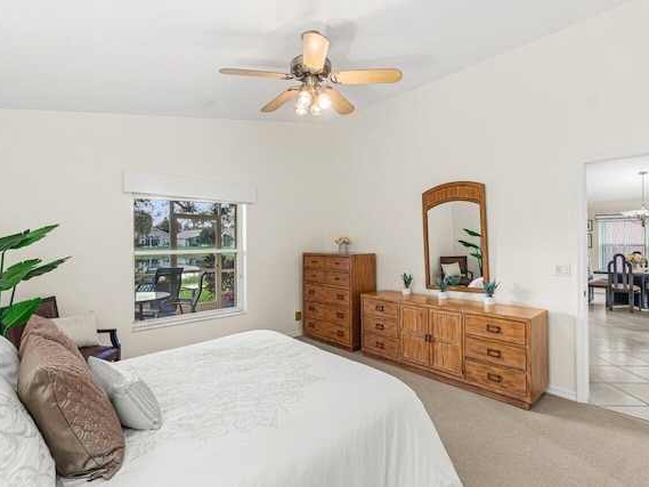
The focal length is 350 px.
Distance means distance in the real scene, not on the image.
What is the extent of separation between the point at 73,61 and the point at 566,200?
404cm

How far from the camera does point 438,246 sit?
4010 mm

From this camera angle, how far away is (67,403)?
3.70 ft

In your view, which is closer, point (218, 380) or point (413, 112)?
point (218, 380)

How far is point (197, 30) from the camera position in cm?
236

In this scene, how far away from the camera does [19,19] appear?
198cm

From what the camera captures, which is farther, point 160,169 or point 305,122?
point 305,122

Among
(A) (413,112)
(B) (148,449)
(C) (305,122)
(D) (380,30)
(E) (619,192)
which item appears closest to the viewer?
(B) (148,449)

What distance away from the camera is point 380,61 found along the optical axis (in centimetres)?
320

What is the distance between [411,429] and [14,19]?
312 centimetres

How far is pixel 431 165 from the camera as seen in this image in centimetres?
405

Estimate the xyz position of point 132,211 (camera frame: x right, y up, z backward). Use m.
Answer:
(-2.02, 0.34, -3.65)

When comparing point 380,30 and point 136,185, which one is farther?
point 136,185

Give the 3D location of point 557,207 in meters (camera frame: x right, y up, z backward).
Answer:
(2.03, 0.32, -3.16)

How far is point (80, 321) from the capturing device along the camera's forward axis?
2992 millimetres

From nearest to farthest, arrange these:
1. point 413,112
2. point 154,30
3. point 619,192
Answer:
point 154,30 → point 413,112 → point 619,192

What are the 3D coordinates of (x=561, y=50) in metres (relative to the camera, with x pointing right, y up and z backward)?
(2.03, 1.65, -3.09)

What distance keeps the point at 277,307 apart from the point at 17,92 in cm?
345

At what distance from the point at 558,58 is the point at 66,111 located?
4.47m

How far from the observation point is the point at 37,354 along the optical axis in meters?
1.30

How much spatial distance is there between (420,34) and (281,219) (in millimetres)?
2749

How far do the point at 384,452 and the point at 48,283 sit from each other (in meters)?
3.27

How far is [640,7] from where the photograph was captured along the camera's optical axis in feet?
8.92
